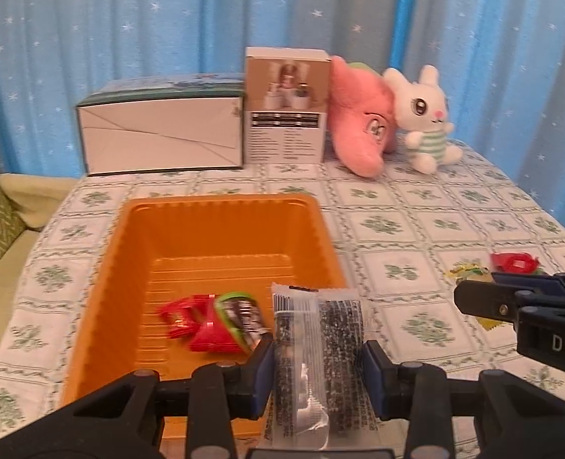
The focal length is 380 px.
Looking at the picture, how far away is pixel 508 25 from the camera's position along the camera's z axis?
67.9 cm

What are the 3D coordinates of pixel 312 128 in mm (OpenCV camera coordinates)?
(47, -166, 602)

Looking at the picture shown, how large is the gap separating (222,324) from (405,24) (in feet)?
2.36

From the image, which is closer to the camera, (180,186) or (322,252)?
(322,252)

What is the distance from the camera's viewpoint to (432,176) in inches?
24.65

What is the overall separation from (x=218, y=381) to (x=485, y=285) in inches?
5.66

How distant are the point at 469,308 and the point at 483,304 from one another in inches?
0.39

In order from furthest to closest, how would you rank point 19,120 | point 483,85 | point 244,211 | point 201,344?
point 19,120 > point 483,85 > point 244,211 > point 201,344

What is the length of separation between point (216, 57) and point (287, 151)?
429mm

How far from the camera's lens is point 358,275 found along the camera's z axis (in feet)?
1.33

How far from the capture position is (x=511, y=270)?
0.40m

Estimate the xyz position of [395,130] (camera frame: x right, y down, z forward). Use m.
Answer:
(0.203, -0.183, 0.648)

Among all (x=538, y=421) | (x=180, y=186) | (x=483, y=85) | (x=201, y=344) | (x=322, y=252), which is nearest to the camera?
(x=538, y=421)

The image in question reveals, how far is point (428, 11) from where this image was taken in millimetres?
656

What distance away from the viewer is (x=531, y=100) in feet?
2.49

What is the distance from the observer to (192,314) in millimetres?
325

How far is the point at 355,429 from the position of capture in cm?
12.3

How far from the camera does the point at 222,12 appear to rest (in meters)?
0.80

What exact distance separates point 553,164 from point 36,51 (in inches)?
59.82

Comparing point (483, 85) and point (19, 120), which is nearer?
point (483, 85)

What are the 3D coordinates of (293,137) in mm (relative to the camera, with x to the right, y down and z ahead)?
(17, -152, 607)

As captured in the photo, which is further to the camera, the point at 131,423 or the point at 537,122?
the point at 537,122

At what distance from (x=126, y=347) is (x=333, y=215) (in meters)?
0.31
